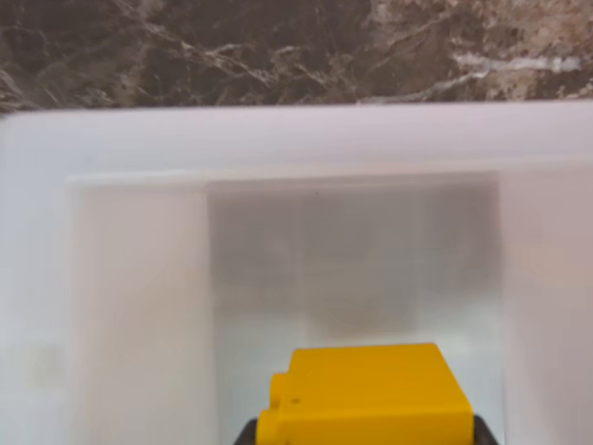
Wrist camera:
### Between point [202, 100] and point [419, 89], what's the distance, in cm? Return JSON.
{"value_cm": 7.4}

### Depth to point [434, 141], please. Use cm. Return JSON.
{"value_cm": 6.5}

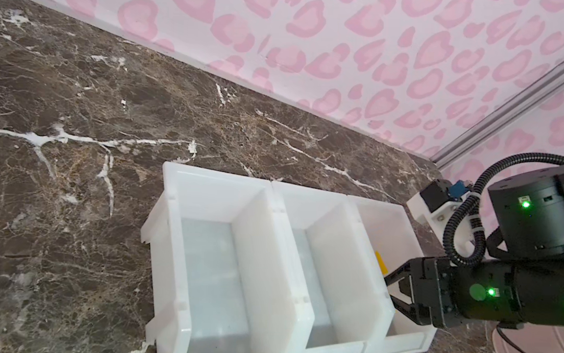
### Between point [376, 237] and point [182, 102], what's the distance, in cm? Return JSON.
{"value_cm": 33.4}

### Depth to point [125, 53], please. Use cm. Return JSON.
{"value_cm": 47.0}

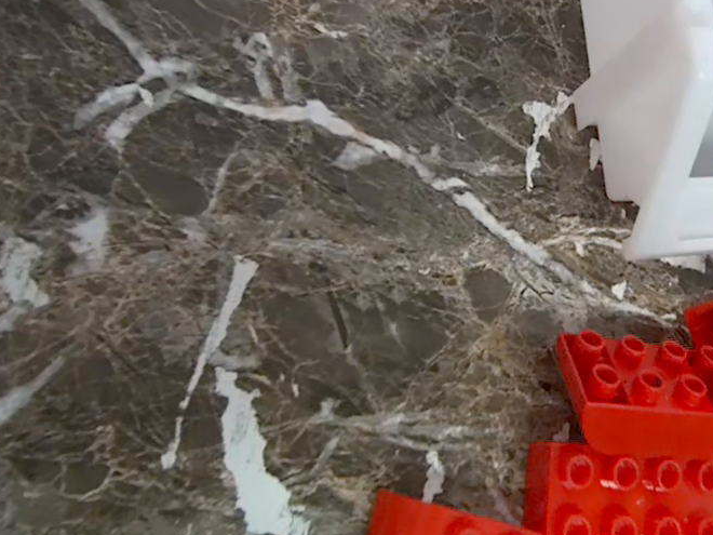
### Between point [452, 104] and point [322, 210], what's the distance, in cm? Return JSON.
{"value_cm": 5.6}

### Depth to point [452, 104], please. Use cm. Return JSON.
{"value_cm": 25.2}

